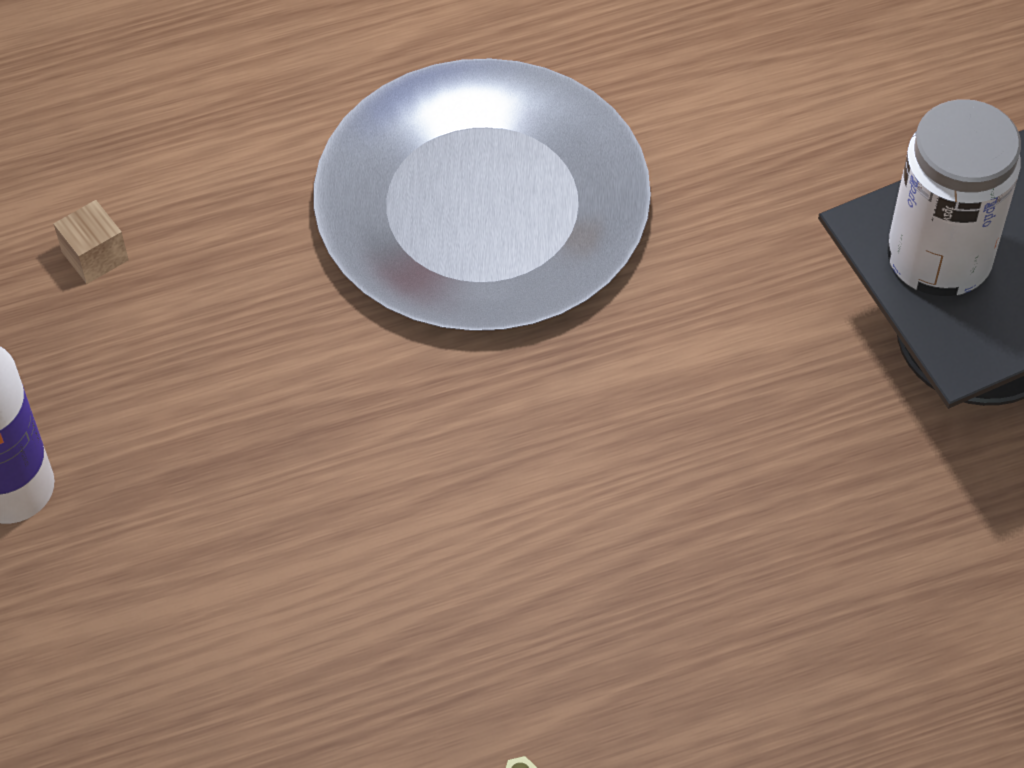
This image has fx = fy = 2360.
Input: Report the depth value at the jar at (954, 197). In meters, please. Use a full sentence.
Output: The photo places the jar at (954, 197) at a depth of 1.49 meters.
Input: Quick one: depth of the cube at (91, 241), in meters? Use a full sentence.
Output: Seen from the camera, the cube at (91, 241) lies at a depth of 1.70 meters.
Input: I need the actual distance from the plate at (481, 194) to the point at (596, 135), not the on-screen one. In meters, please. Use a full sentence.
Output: From the plate at (481, 194) to the point at (596, 135) it is 0.10 meters.
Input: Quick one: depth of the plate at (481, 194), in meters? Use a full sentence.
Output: Looking through the camera, the plate at (481, 194) is about 1.75 meters away.
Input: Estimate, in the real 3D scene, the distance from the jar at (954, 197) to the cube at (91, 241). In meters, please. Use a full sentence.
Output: A string stretched from the jar at (954, 197) to the cube at (91, 241) would measure 0.62 meters.
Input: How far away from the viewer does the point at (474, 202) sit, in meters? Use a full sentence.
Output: Along the camera's viewing axis, the point at (474, 202) is 1.75 meters out.
